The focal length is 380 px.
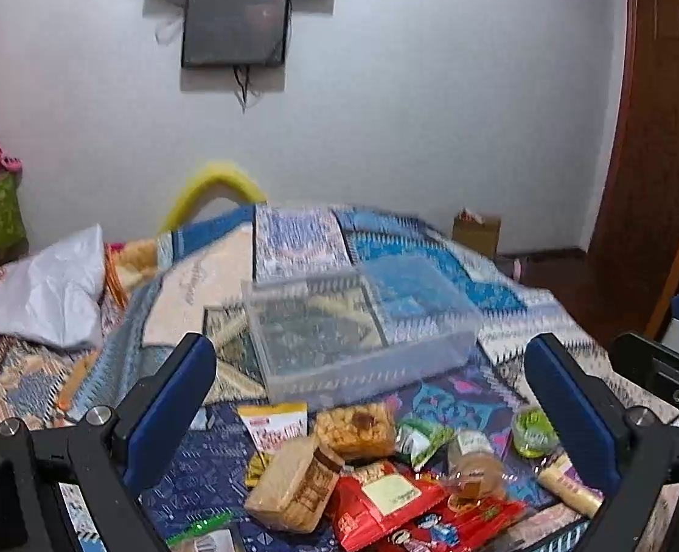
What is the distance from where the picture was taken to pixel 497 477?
0.21 metres

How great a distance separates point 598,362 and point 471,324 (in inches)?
9.24

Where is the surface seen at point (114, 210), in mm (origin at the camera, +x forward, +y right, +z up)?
(1369, -962, 244)

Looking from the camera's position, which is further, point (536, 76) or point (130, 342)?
point (536, 76)

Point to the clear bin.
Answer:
(359, 324)

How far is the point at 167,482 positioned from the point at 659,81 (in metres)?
2.38

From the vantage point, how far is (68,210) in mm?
1310

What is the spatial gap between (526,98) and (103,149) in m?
1.95

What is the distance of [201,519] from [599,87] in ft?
7.96

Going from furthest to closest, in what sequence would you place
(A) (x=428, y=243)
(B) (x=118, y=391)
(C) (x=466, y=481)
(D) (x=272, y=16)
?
(D) (x=272, y=16), (A) (x=428, y=243), (B) (x=118, y=391), (C) (x=466, y=481)

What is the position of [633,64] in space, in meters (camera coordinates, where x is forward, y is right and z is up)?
(1.357, 1.648, 1.139)

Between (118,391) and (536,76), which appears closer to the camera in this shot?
(118,391)

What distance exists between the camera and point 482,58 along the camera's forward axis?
4.531 feet

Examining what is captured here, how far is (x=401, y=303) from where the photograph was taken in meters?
0.55

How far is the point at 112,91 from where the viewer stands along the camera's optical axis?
3.741ft

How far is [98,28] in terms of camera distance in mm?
993

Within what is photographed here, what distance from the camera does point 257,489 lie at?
0.26m

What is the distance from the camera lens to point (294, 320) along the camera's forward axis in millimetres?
516
